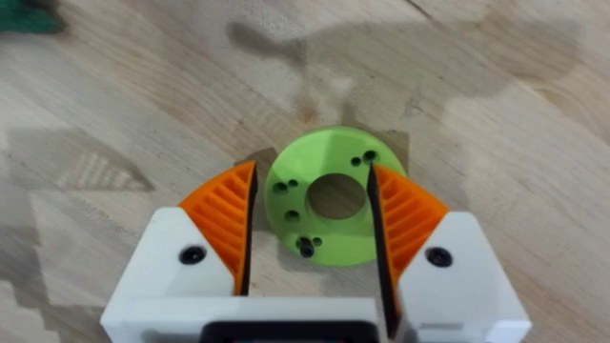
Compute the norm of the vector from the point at (78, 87) to the green disc at (328, 194). [centimetres] Format: JSON Answer: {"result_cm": 18.3}
I'd like the distance from the camera to the point at (47, 132). [centimetres] Format: JSON Answer: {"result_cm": 24.5}
Give me the range from the camera to the point at (305, 165). [centimetres] Format: JSON Answer: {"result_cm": 21.2}
